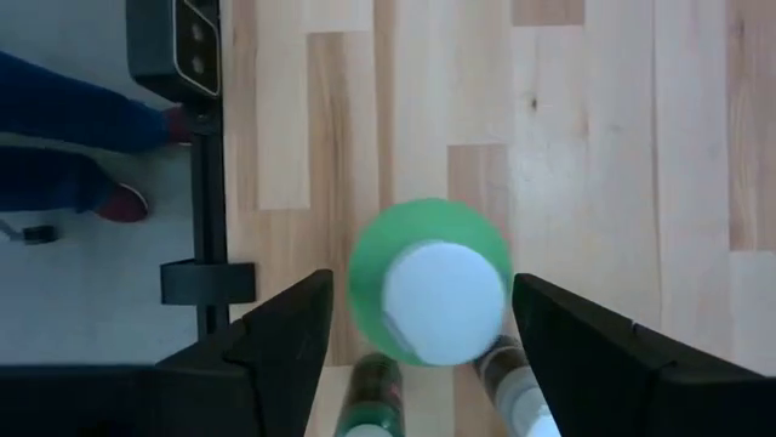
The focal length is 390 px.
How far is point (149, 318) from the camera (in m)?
1.111
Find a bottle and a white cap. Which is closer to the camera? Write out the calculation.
Bottle: at (370, 413), depth ≈ 17.9 cm
White cap: at (443, 287), depth ≈ 8.5 cm
Compare the depths: 8.5 < 17.9
Closer: white cap
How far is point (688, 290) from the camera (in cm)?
24.7
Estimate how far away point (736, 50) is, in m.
0.245
